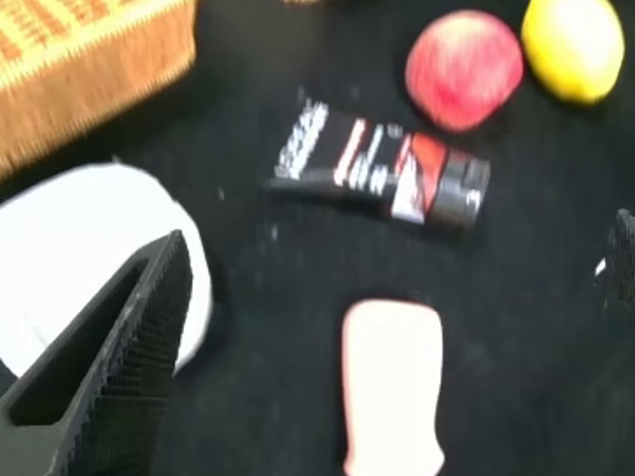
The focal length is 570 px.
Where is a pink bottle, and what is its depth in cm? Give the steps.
Location: (390, 405)
Opposite edges: (346, 422), (435, 420)
Size in pixels = sqrt((435 - 346)^2 + (422 - 420)^2) = 89 px
Real size ≈ 4.7 cm
Distance = focal length * real size / size in pixels = 570 * 4.7 / 89 = 30.1 cm
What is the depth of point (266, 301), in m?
0.307
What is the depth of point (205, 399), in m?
0.279
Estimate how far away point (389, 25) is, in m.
0.405
